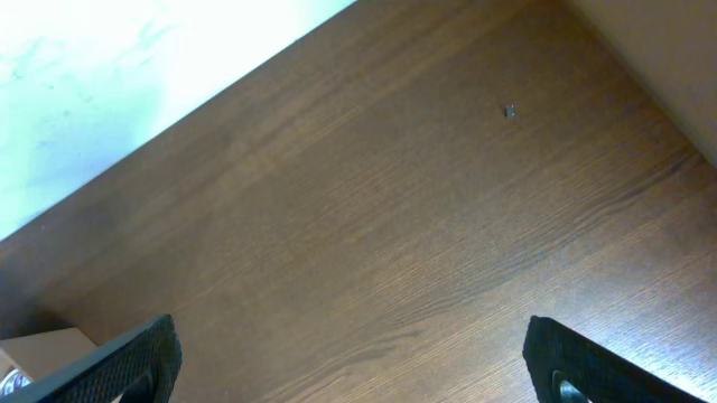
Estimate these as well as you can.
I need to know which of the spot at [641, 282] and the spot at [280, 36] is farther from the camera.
the spot at [280, 36]
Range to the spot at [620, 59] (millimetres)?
430mm
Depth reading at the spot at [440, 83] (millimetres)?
468mm
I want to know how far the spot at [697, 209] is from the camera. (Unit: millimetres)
391mm
